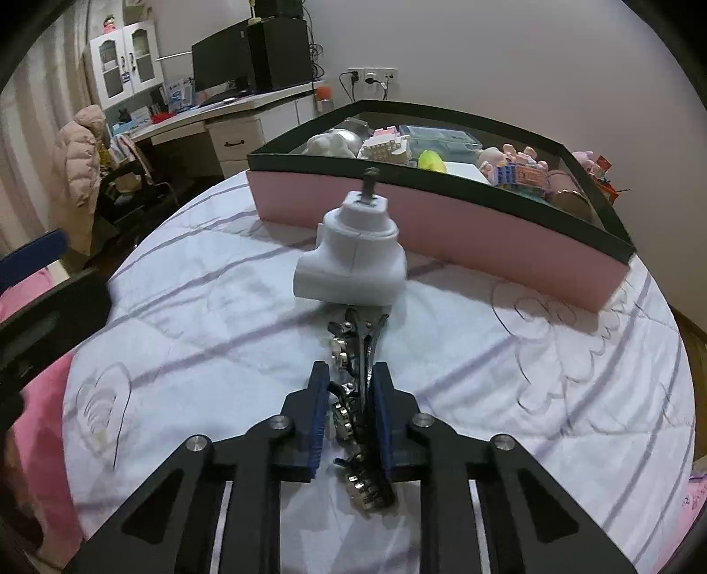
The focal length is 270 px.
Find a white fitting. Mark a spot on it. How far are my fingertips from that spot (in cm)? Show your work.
Where the fingertips would meet: pixel (350, 377), depth ≈ 12.9 cm
White fitting: pixel (357, 264), depth ≈ 12.6 cm
Ahead = object depth - fingertip depth = 12.6 - 12.9 = -0.3 cm
Right of the fingertips ≈ 0.3 cm
Down from the fingertips ≈ -5.4 cm
Distance = √(ahead² + right² + down²) = √((-0.3)² + 0.3² + (-5.4)²) = 5.4 cm
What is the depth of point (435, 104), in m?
0.932
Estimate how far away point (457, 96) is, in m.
0.857
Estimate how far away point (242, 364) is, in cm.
12.7
